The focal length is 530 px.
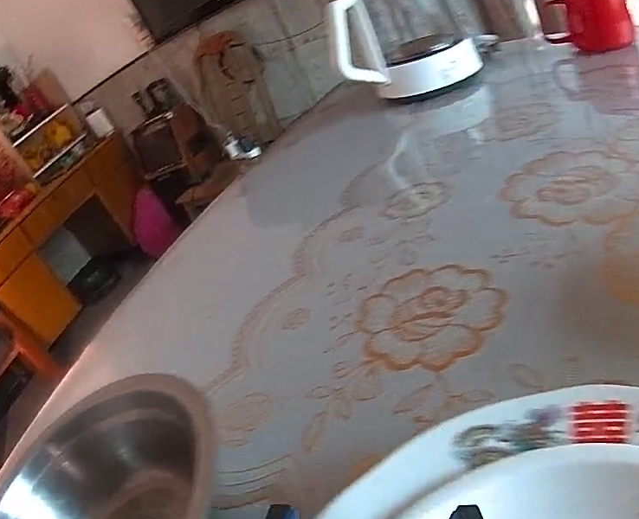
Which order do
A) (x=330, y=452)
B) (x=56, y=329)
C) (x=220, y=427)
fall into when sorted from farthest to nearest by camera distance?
1. (x=56, y=329)
2. (x=220, y=427)
3. (x=330, y=452)

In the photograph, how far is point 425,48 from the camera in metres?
0.599

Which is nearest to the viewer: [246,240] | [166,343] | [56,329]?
[166,343]

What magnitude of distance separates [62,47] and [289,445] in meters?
3.124

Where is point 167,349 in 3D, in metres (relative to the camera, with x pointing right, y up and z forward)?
(-0.118, -0.066, 0.399)

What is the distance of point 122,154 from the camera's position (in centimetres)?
288.9

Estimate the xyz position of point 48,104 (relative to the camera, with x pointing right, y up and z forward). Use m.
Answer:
(-1.665, 1.036, 2.919)

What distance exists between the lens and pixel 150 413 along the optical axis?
264 mm

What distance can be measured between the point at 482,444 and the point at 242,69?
2328 mm

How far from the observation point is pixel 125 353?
427 mm

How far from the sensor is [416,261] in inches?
13.52

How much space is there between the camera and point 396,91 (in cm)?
62.5

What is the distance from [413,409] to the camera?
0.242 m

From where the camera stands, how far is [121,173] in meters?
2.892

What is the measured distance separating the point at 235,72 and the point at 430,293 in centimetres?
220.7

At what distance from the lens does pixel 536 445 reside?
157 millimetres

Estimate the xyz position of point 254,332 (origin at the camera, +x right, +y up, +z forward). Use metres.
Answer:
(-0.045, -0.049, 0.361)

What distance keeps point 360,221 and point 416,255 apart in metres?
0.085

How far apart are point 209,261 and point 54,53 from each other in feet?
9.601

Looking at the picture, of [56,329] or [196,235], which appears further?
[56,329]

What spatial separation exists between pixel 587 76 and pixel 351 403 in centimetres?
45.2

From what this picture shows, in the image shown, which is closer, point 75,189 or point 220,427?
point 220,427

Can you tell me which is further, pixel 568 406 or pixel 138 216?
pixel 138 216
